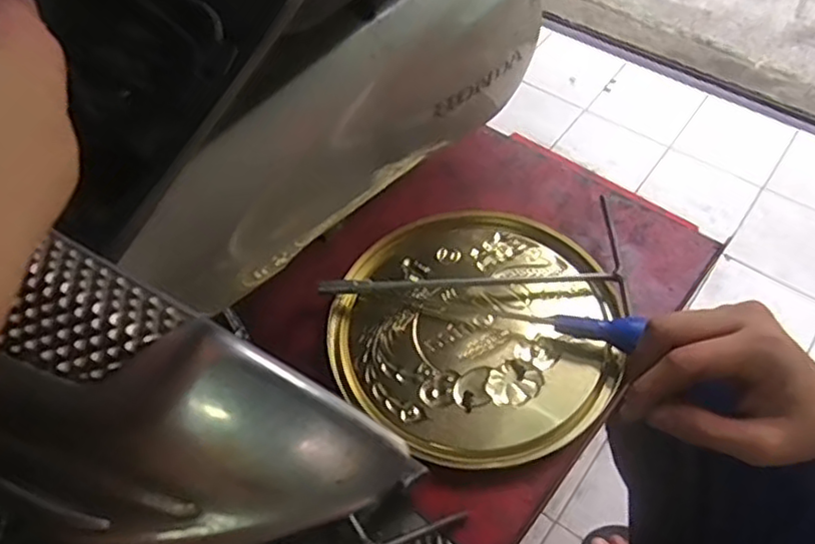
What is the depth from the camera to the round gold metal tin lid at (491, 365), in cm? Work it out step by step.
Edges: (329, 311), (628, 311)
Actual span across the line of sight ~ 26.8 cm
Span in the image = 628 - 329 = 299 px
Focal length ~ 660 px
Depth = focal length * actual span / span in the image = 660 * 26.8 / 299 = 59.2 cm
